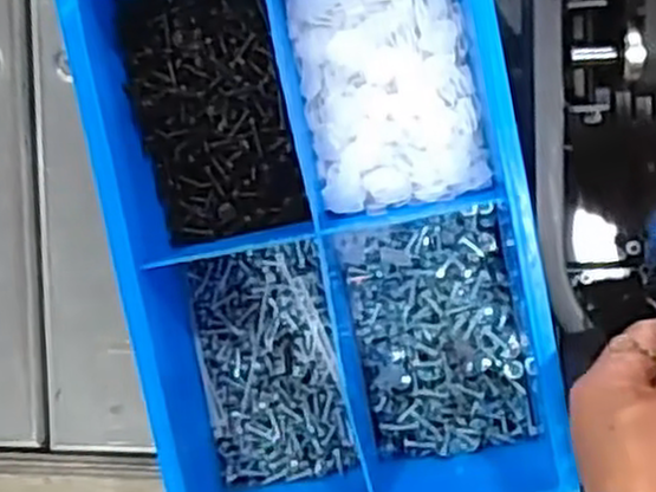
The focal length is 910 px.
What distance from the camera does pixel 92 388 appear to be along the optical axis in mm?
533

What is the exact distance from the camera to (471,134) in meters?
0.449

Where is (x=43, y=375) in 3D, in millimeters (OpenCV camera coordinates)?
(-169, 76, 540)

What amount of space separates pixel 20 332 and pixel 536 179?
0.309m

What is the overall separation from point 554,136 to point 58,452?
13.45 inches

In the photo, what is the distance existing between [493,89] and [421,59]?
5.1 cm

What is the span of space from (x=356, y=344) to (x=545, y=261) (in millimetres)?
121

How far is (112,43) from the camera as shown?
456 mm

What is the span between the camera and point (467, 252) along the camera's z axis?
487 millimetres

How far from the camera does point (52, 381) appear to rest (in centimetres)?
54.1

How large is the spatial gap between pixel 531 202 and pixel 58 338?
287 millimetres

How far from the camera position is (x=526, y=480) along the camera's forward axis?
46.5 centimetres

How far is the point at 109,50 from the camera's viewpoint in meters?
0.452

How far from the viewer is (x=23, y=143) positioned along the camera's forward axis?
0.519 m

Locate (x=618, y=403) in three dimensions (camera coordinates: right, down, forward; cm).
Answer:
(11.6, 6.3, 36.8)

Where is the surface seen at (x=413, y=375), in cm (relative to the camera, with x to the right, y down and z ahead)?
(4.6, 7.0, 50.2)

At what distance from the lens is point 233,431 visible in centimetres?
51.4

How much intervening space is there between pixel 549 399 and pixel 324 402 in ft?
0.423
